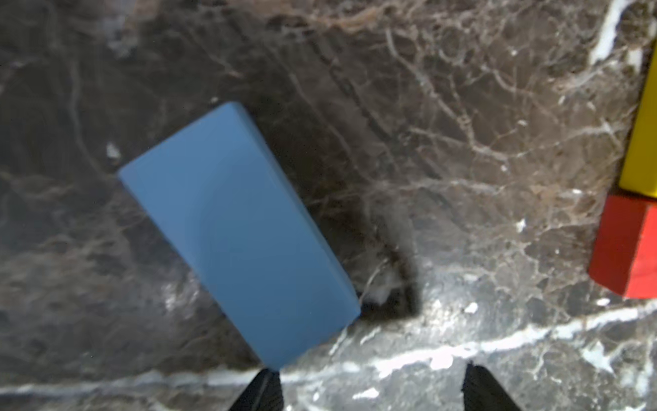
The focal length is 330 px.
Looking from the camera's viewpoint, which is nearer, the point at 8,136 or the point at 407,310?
the point at 8,136

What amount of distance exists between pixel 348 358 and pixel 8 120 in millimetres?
107

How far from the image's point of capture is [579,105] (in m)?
0.097

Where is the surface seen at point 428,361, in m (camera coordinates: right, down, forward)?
(0.035, 0.051, 0.115)

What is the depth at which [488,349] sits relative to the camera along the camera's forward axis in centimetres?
11.6

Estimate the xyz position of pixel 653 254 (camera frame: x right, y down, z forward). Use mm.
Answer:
(103, 14, 95)

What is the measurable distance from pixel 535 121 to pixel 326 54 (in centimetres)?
6.7

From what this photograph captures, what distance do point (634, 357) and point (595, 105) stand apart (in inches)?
3.90

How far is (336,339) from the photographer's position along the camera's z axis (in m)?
0.109

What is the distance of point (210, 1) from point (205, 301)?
7.5cm

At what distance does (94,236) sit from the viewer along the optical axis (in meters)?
0.095

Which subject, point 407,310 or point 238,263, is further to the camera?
point 407,310

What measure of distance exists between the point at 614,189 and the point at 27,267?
6.96 inches

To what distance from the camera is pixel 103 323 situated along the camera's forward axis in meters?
0.101

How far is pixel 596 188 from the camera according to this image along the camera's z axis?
10.4 centimetres

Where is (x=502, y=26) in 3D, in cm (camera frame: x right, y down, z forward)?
(5.1, -4.8, 9.0)

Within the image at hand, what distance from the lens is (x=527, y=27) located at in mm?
90

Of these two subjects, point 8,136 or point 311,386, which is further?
point 311,386

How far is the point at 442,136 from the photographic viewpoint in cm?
9.6

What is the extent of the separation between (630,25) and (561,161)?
44 millimetres

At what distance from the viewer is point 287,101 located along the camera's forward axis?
91mm
